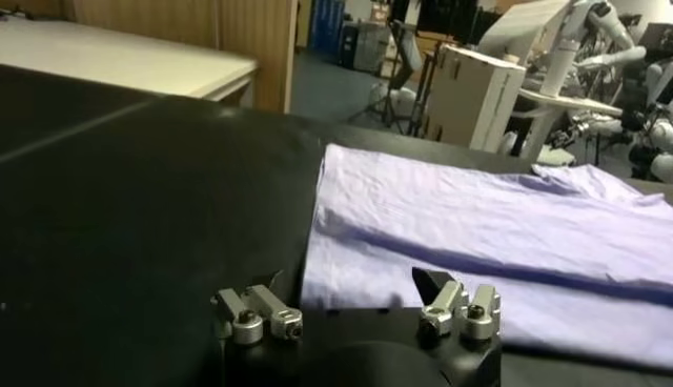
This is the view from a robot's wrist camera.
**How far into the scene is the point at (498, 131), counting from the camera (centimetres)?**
127.3 cm

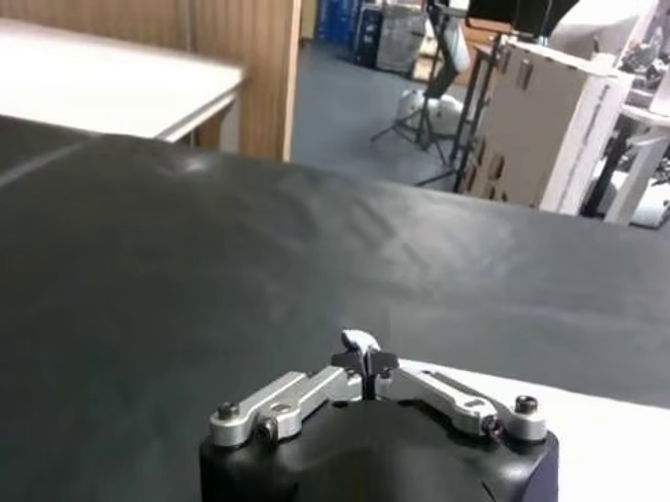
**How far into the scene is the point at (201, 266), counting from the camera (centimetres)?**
32.0 cm

